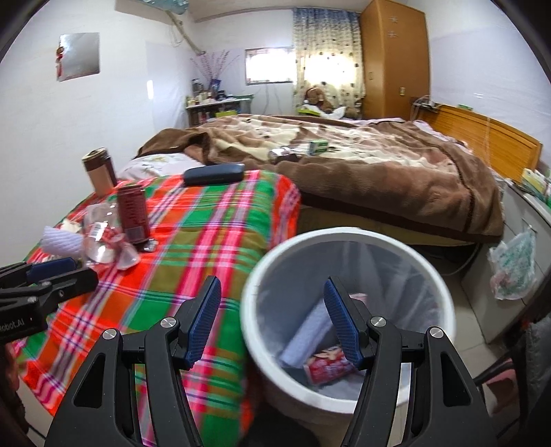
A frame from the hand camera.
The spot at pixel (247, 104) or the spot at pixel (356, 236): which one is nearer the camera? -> the spot at pixel (356, 236)
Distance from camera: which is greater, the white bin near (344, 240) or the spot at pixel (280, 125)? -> the spot at pixel (280, 125)
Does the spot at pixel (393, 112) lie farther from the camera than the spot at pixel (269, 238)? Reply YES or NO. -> YES
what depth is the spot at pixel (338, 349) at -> 262 millimetres
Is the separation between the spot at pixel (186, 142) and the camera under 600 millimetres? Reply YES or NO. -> NO
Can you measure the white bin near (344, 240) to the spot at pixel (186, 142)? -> 917 millimetres
